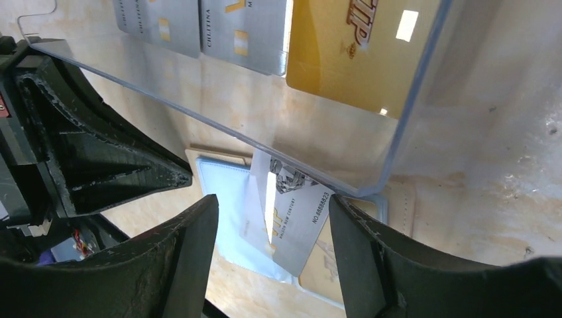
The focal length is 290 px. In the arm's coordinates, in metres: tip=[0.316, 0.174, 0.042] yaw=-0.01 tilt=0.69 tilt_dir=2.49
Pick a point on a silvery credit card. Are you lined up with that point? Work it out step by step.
Silvery credit card: at (298, 219)
Going straight down, the gripper lands at: (300, 177)
Offset right in the picture ≈ 0.000 m
Offset up in the picture ≈ -0.031 m
Picture right, in the arm's axes = (cos(yaw), sin(yaw)) = (cos(-0.01), sin(-0.01)) = (1.000, -0.010)
Picture up, in the arm's axes = (-sin(yaw), cos(yaw)) = (0.010, 1.000)
Move = offset right × picture right + offset up × picture up = 0.000 × (1.000, -0.010) + (-0.031) × (0.010, 1.000) = (0.000, -0.031) m
Goal = tip + move = (0.316, 0.174) + (0.000, -0.031) = (0.316, 0.143) m
Distance to move = √(0.000² + (-0.031)²) = 0.031 m
Lined up (within 0.02 m)? 0.031 ≥ 0.02, so no
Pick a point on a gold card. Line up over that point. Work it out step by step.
Gold card: at (354, 56)
Going straight down, the gripper lands at: (300, 177)
Offset right in the picture ≈ 0.031 m
Offset up in the picture ≈ 0.073 m
Picture right, in the arm's axes = (cos(yaw), sin(yaw)) = (cos(-0.01), sin(-0.01)) = (1.000, -0.010)
Picture up, in the arm's axes = (-sin(yaw), cos(yaw)) = (0.010, 1.000)
Move = offset right × picture right + offset up × picture up = 0.031 × (1.000, -0.010) + 0.073 × (0.010, 1.000) = (0.032, 0.073) m
Goal = tip + move = (0.316, 0.174) + (0.032, 0.073) = (0.348, 0.247) m
Distance to move = √(0.032² + 0.073²) = 0.080 m
Already lined up (within 0.02 m)? 0.080 ≥ 0.02, so no
